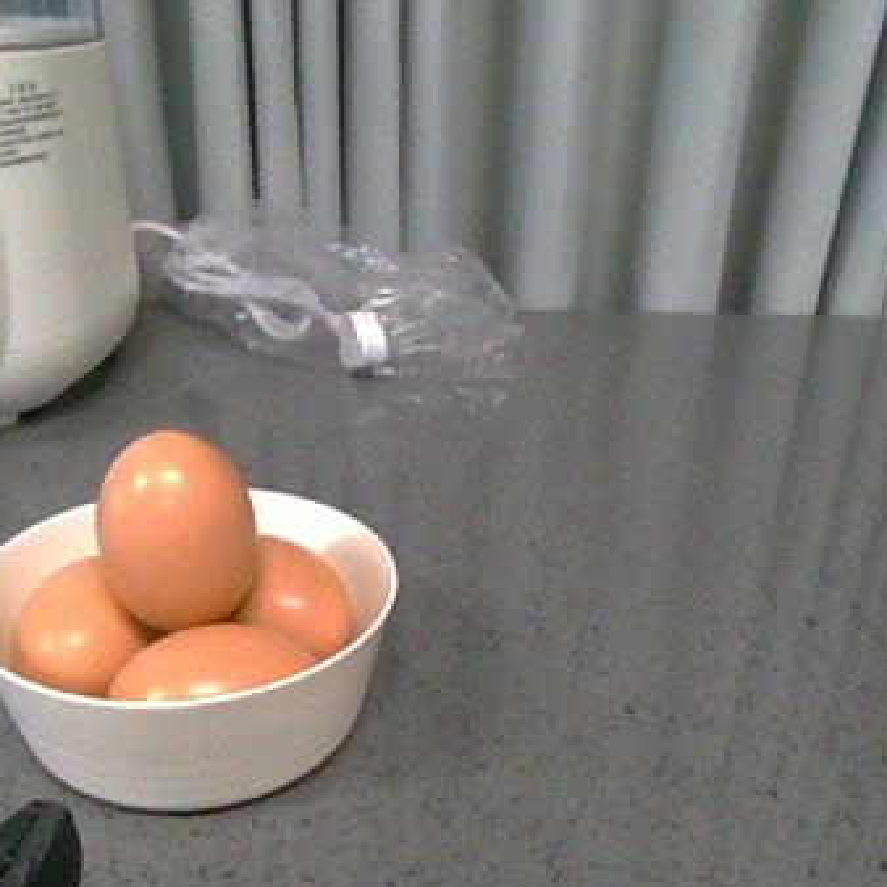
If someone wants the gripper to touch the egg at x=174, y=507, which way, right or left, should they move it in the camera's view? left
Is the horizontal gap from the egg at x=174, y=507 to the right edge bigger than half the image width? yes
